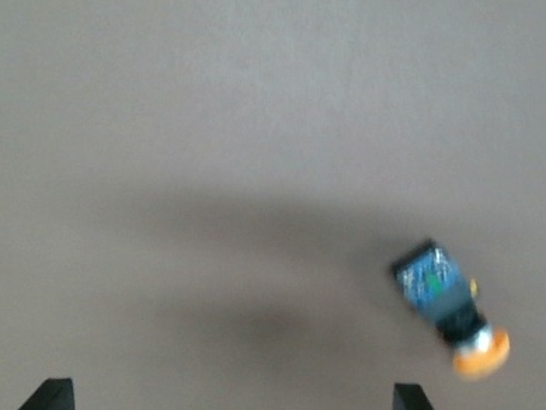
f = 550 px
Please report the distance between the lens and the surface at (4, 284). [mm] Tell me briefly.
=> It's about 372 mm away.
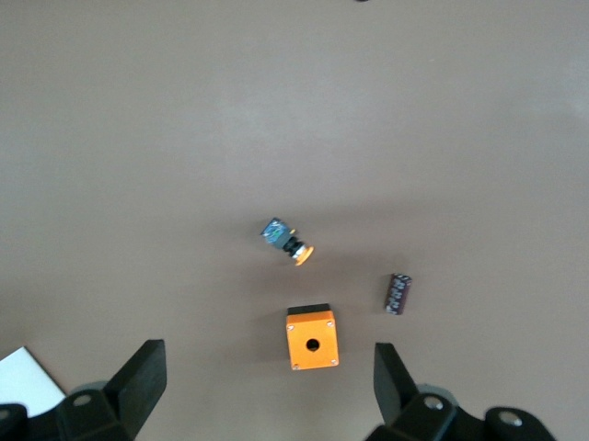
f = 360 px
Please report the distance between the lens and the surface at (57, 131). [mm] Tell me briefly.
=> It's about 542 mm away.
